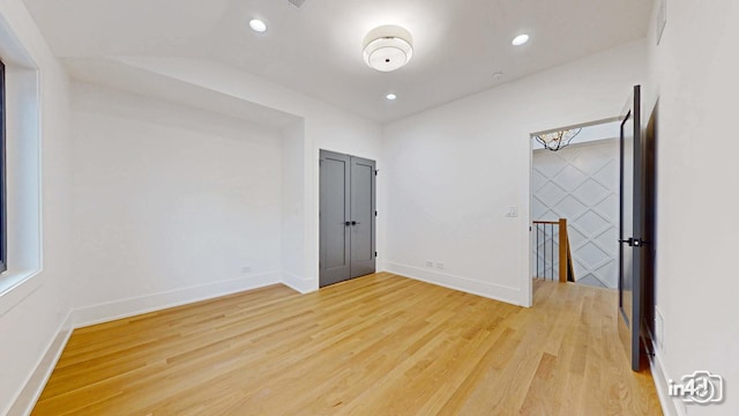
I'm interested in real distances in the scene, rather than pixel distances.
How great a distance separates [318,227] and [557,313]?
10.7 feet

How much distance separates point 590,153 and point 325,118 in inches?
225

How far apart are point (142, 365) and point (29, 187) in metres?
1.53

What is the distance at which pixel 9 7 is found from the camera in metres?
1.42

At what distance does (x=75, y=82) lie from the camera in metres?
2.61

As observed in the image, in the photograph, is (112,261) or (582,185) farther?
(582,185)

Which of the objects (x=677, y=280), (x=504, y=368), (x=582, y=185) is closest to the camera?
(x=677, y=280)

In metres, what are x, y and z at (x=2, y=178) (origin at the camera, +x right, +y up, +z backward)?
(-2.39, 0.19, -1.63)

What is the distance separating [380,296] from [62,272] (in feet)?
10.7

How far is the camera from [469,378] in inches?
71.6

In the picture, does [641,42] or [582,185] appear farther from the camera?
[582,185]

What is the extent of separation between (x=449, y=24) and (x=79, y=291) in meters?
4.53

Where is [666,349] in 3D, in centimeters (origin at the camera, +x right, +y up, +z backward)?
(189, -90, -159)

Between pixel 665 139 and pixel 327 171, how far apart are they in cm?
357

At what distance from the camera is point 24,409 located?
1.47 m

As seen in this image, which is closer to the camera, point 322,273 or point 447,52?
point 447,52

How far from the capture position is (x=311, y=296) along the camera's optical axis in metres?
3.53

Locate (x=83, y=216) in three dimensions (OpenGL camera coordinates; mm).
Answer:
(-3030, -92, -2652)

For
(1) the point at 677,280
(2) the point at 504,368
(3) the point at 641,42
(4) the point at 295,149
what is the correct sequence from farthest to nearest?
(4) the point at 295,149, (3) the point at 641,42, (2) the point at 504,368, (1) the point at 677,280

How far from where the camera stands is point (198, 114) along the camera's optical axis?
3355mm

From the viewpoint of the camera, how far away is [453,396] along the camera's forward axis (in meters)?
1.64

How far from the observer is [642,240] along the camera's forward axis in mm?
1952

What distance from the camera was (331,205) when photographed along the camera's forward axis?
412 centimetres
